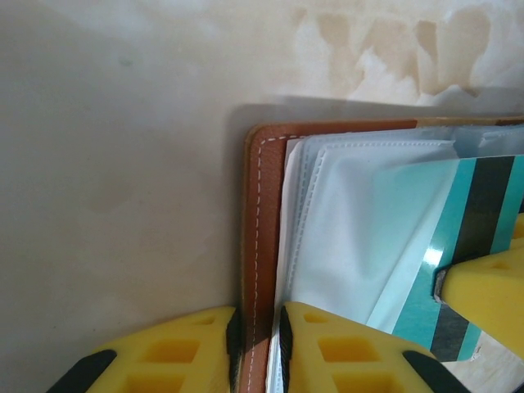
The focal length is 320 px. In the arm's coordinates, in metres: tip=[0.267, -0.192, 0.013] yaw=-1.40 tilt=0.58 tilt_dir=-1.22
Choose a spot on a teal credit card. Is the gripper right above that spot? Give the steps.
Teal credit card: pixel (477, 220)
Spot straight below the gripper: (259, 316)
Offset right in the image ≈ 0.075 m
Offset up in the image ≈ 0.021 m
Image right, in the arm's axes = (cos(yaw), sin(yaw)) = (cos(-1.40), sin(-1.40)) = (0.170, -0.985)
Image up, in the arm's axes = (-sin(yaw), cos(yaw)) = (0.985, 0.170)
Move = offset right × image right + offset up × image up = 0.075 × (0.170, -0.985) + 0.021 × (0.985, 0.170) = (0.033, -0.070) m
Goal = tip + move = (0.267, -0.192) + (0.033, -0.070) = (0.300, -0.262) m
Length of the move = √(0.033² + (-0.070)²) = 0.077 m
Lined up (within 0.02 m)? 0.077 ≥ 0.02, so no
